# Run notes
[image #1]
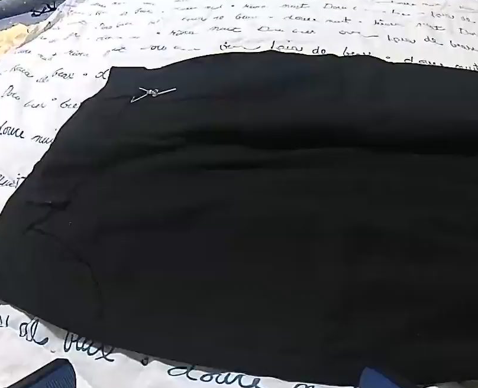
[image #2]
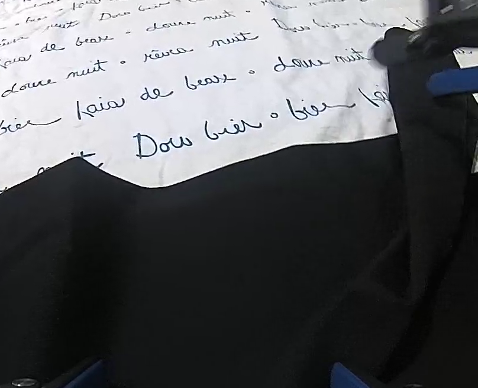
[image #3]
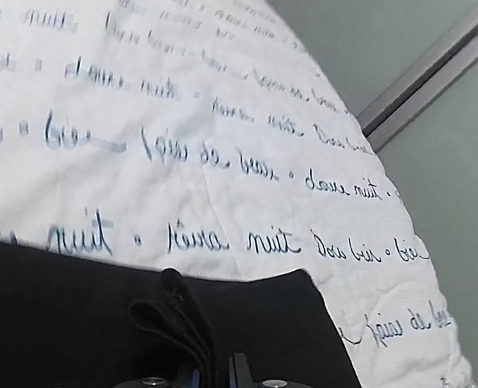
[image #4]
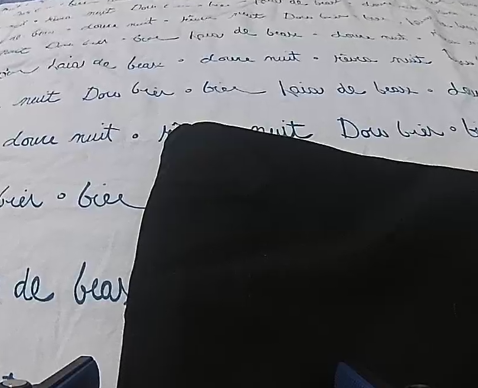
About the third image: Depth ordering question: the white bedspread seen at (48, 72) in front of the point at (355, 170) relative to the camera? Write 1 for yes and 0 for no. 1
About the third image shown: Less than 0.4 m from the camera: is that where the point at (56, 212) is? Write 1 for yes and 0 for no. 1
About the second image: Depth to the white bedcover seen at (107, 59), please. Somewhere near 0.37 m.
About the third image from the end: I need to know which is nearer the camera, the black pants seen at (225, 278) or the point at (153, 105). The black pants seen at (225, 278) are closer to the camera.
